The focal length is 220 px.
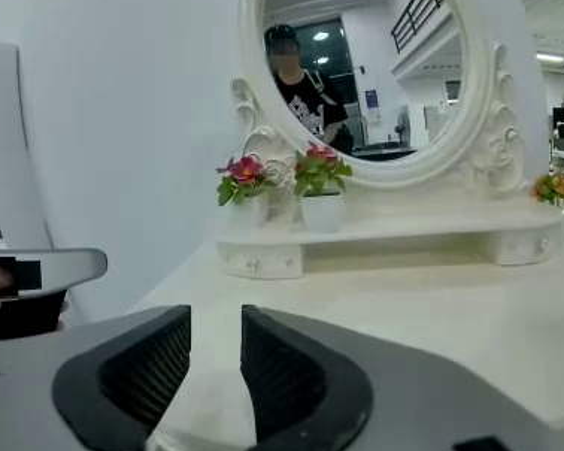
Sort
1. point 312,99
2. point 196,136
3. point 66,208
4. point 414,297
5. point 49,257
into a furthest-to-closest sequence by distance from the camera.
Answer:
1. point 66,208
2. point 196,136
3. point 312,99
4. point 414,297
5. point 49,257

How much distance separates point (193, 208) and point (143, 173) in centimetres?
19.2

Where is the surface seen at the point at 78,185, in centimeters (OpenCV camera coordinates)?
(-77.2, -13.4, 62.7)

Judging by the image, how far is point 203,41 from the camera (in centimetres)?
40.9

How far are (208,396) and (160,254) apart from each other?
0.547 m

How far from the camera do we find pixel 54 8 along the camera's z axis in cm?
34.3

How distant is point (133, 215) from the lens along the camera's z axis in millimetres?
626

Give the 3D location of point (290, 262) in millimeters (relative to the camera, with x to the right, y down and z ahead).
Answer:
(16, 66, 417)

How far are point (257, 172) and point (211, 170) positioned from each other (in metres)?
0.190

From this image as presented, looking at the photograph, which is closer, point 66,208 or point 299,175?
point 299,175

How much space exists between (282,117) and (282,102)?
0.030 meters

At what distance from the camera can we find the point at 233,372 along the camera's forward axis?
25.5 centimetres

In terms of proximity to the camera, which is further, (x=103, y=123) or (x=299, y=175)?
(x=103, y=123)

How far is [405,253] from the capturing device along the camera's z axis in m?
0.466

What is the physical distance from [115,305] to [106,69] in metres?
0.972

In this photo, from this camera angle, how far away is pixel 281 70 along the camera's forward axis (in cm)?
40.5

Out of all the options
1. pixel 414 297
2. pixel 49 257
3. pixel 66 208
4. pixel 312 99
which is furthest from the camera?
pixel 66 208

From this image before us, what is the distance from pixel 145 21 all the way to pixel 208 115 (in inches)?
13.90

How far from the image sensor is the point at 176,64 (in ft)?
1.431

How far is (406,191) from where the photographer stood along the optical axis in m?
0.443

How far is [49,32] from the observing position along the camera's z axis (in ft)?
1.274

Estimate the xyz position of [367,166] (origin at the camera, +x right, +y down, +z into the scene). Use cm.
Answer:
(17.3, -11.2, 44.6)

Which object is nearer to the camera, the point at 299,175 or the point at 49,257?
the point at 49,257
